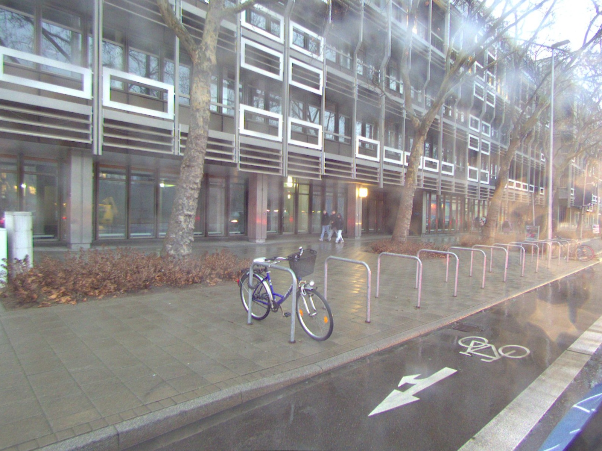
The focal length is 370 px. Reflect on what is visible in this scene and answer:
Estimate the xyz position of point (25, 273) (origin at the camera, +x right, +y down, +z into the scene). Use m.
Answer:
(-4.40, 0.73, 5.80)

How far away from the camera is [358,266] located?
10.9 m

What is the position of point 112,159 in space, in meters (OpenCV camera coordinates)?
(-7.38, -2.49, 14.29)

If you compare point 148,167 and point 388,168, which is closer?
point 148,167

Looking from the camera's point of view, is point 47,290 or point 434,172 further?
point 434,172

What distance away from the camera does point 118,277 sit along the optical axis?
648cm

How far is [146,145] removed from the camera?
1269 centimetres

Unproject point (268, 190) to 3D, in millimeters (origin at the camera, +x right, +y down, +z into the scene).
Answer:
(-1847, -1918, 20985)

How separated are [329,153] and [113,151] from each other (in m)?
9.63

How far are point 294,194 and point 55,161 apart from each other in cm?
1252

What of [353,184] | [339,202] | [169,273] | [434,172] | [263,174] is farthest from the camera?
[339,202]

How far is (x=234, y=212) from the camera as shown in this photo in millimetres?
23225

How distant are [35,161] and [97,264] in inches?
384

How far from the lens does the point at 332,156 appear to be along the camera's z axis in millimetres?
18147

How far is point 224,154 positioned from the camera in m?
15.0

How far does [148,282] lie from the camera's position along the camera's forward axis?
260 inches

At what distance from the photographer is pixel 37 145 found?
36.7 feet

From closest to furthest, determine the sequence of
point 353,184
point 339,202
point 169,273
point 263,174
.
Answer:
point 169,273
point 263,174
point 353,184
point 339,202

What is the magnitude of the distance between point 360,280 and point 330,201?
20423mm

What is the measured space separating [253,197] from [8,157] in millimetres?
9190

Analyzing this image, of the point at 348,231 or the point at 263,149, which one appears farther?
the point at 348,231

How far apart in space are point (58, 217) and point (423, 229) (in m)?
22.5

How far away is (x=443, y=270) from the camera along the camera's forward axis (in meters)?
11.0
